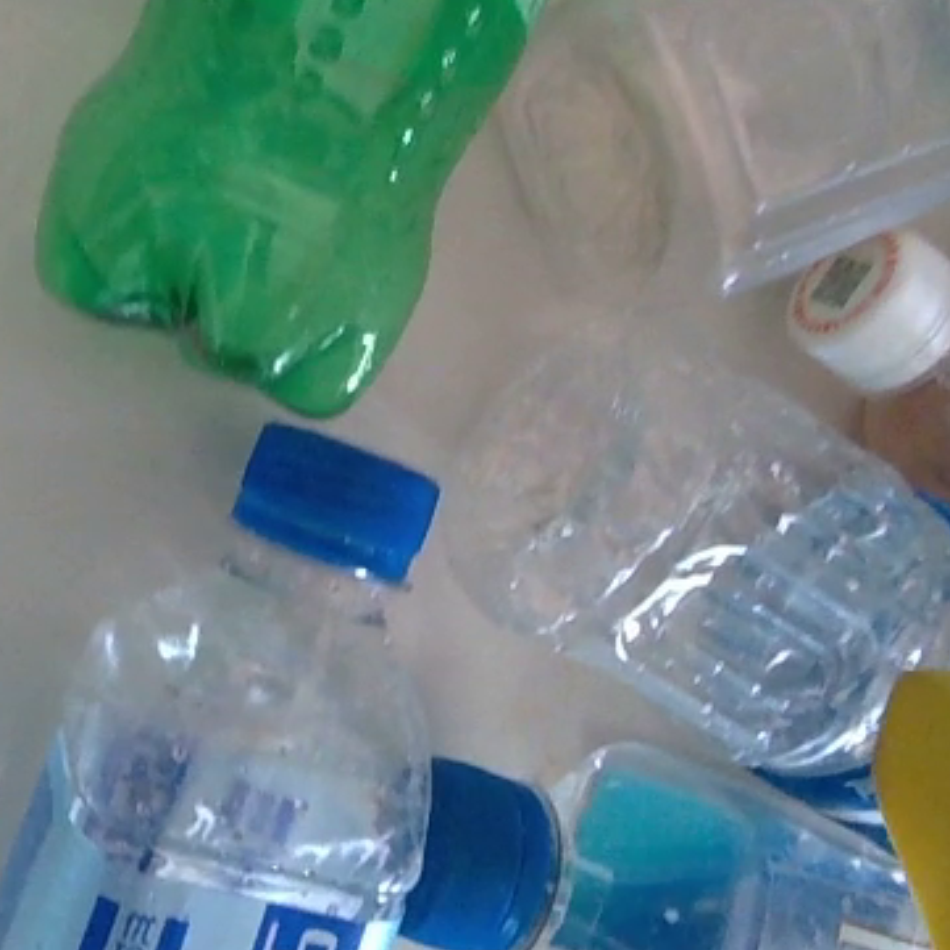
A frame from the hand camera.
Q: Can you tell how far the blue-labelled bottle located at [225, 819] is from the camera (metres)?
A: 0.150 metres from the camera.
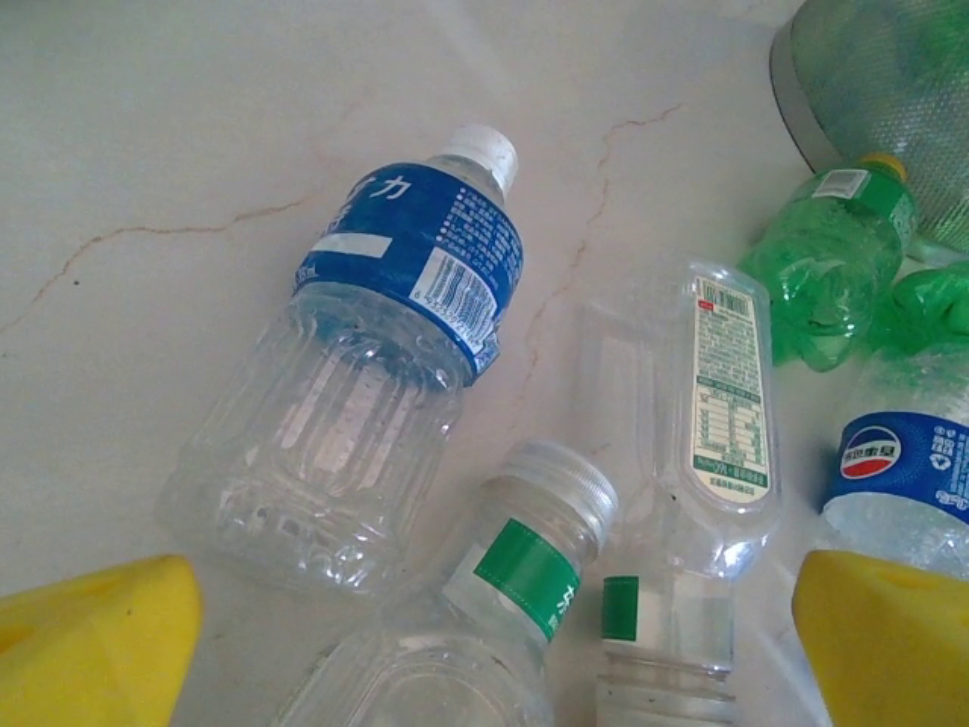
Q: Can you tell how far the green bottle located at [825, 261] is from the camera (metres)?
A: 0.247 metres from the camera.
